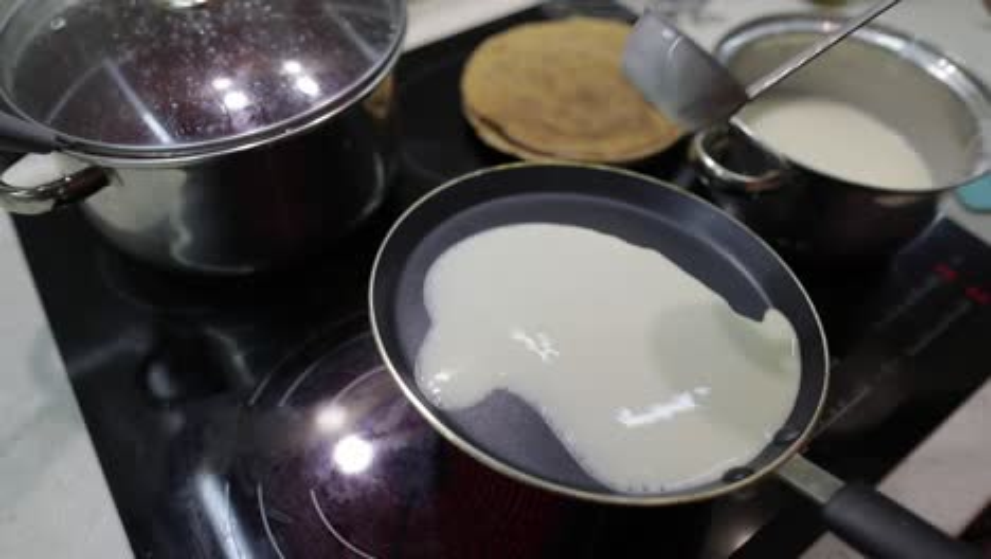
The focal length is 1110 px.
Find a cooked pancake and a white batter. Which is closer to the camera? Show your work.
Cooked pancake: pixel (562, 94), depth ≈ 84.3 cm
White batter: pixel (608, 352), depth ≈ 61.5 cm
Depths: 61.5 < 84.3
Closer to the camera: white batter
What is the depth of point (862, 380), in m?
0.692
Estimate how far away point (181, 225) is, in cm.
64.9
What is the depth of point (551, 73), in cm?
86.0
